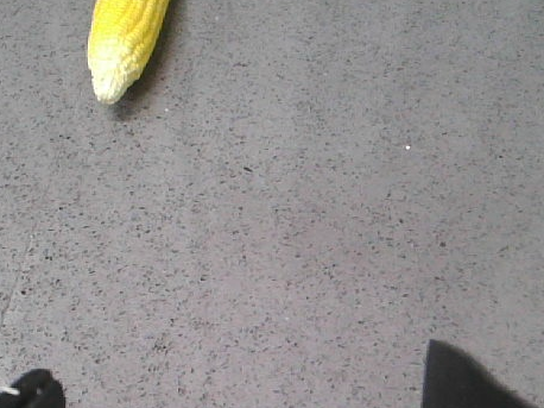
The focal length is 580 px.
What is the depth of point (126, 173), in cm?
37.2
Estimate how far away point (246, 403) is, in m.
0.277
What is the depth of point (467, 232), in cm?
33.9
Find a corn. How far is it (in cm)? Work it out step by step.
Pixel: (133, 1)
Edges: (91, 25), (154, 43)
Size in the image = √((154 - 91)² + (43 - 25)²) = 66 px
Real size ≈ 4.4 cm
Distance = focal length × real size / size in the image = 580 × 4.4 / 66 = 38.7 cm
